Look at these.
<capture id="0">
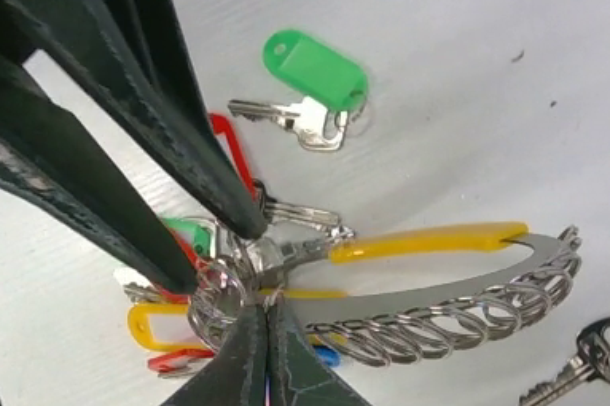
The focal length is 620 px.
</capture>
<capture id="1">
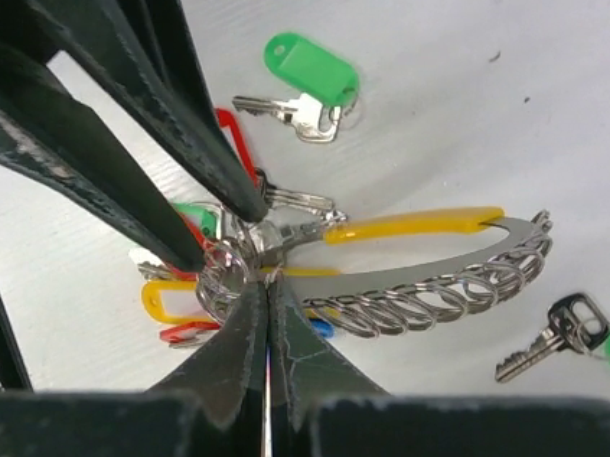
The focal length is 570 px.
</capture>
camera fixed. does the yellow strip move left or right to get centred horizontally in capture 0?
Left.
